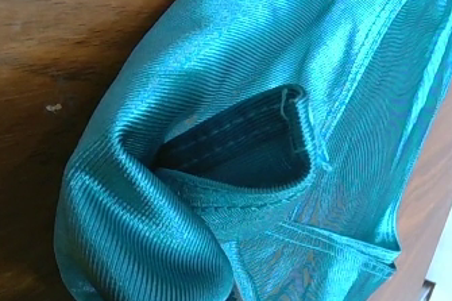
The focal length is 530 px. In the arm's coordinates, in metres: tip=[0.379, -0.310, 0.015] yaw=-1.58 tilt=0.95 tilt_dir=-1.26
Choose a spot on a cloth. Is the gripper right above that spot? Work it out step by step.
Cloth: at (243, 161)
Spot straight below the gripper: (192, 266)
Error right in the image ~ -0.007 m, ignoring height (the point only appears right of the landing spot because of the viewpoint)
Error up in the image ~ 0.046 m
Image right, in the arm's axes = (cos(yaw), sin(yaw)) = (cos(-1.58), sin(-1.58)) = (-0.009, -1.000)
Image up, in the arm's axes = (-sin(yaw), cos(yaw)) = (1.000, -0.009)
Move = error right * image right + error up * image up = -0.007 * (-0.009, -1.000) + 0.046 * (1.000, -0.009) = (0.046, 0.007) m
Target = tip + move = (0.379, -0.310) + (0.046, 0.007) = (0.425, -0.303) m
Length of the move = sqrt(0.046**2 + 0.007**2) = 0.047 m
Lined up (within 0.02 m)? 0.047 >= 0.02, so no
